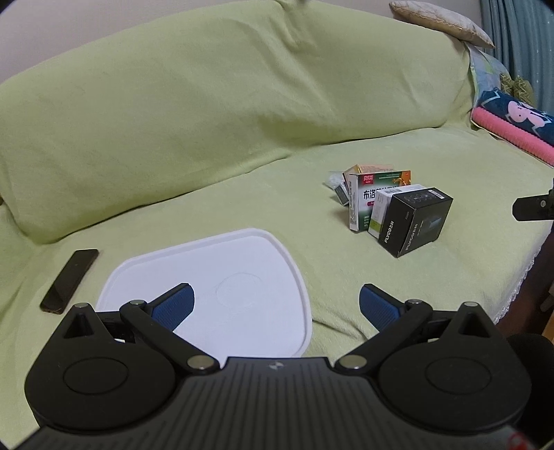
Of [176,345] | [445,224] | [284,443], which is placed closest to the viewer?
[284,443]

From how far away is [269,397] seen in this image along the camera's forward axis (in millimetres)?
48

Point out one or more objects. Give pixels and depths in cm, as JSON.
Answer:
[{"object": "white tray", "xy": [263, 249], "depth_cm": 37.0}, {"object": "white box", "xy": [381, 211], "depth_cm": 35.5}, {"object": "dark phone", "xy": [69, 280], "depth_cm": 35.9}]

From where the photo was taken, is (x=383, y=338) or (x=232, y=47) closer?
(x=383, y=338)

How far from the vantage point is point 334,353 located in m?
0.23

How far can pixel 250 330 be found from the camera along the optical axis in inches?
10.36

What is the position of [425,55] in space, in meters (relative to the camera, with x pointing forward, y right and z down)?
(0.693, 0.546, -0.631)

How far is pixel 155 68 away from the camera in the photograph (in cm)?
45.1

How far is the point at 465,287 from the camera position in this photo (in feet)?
0.94

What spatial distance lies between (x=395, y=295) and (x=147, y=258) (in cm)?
36.7

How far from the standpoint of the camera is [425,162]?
0.60 meters

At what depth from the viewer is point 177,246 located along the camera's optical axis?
1.285 feet

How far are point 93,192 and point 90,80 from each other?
0.855 feet

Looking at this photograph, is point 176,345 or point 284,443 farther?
point 176,345

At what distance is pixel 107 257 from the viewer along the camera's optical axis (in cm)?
41.6

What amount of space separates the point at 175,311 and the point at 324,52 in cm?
72.2

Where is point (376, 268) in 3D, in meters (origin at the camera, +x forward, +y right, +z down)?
(0.329, 0.132, 0.058)

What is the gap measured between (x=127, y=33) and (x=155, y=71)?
0.488ft
